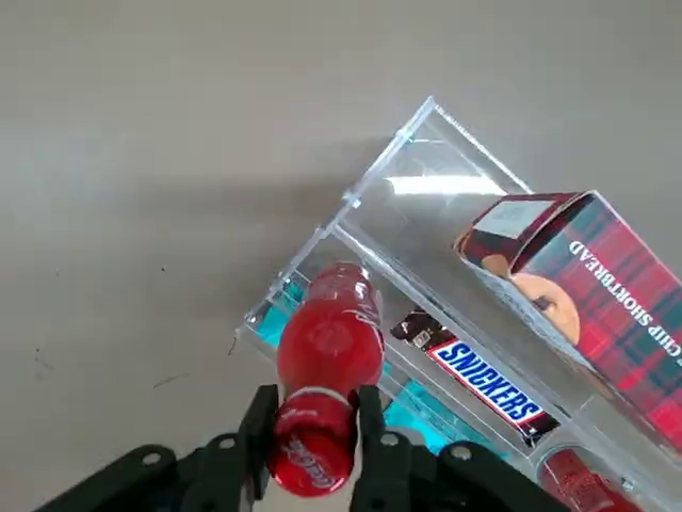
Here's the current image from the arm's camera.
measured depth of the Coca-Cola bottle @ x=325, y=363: 160 millimeters
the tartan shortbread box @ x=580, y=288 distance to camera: 138 millimeters
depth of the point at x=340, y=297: 201 millimeters
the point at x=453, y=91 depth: 346 millimeters
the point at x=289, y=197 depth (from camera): 367 millimeters
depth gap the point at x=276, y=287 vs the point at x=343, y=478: 251 millimeters
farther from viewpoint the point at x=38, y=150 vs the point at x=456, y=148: The point at x=38, y=150
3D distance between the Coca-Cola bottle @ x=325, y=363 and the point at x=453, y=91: 278 millimeters
